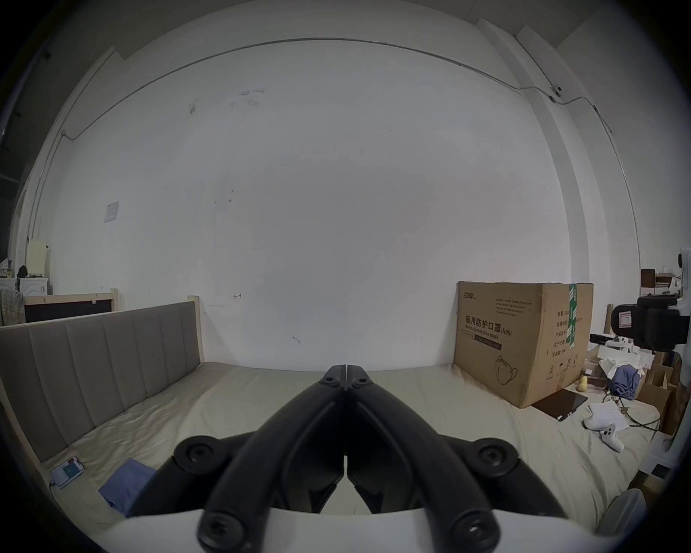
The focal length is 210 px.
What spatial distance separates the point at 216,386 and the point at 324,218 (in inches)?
39.14

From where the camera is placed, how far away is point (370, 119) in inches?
44.58

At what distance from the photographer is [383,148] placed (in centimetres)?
113.3

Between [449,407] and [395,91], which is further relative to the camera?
[395,91]

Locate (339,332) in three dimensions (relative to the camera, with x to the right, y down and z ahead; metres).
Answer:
(-0.033, 0.295, 1.102)

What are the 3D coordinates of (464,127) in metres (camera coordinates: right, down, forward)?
(0.875, -1.103, 1.165)

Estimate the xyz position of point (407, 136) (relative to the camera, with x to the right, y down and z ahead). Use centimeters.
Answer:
(39.3, -89.7, 114.2)

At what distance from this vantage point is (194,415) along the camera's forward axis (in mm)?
518

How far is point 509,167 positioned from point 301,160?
1.527 meters

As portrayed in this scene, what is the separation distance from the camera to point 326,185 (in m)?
1.111

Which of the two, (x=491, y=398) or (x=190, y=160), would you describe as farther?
(x=190, y=160)

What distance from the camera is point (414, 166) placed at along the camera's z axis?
114.2 cm

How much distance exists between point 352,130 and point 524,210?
54.13 inches

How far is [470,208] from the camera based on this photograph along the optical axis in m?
1.157

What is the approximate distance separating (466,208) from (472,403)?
1093mm

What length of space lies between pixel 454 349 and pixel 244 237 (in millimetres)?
1382

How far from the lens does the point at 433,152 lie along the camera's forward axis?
1.150m

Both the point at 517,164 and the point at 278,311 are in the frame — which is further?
the point at 517,164

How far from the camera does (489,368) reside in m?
0.789

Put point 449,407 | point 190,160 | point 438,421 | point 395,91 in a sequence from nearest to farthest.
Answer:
point 438,421, point 449,407, point 190,160, point 395,91

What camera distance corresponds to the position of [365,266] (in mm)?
1118

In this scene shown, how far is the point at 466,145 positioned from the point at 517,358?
137.8 cm

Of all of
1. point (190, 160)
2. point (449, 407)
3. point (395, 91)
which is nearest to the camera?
point (449, 407)
